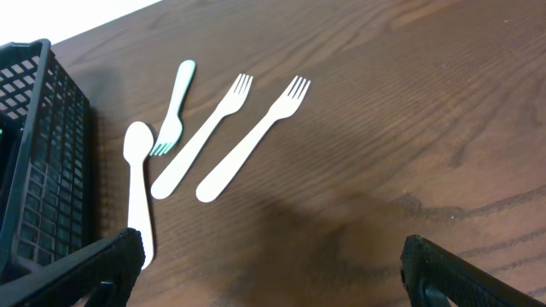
The camera depth at point 433,46 is 0.298 m.
Point 438,26 is at a depth of 0.316 m.
The camera is separated from point 210,124 by 0.296 m.
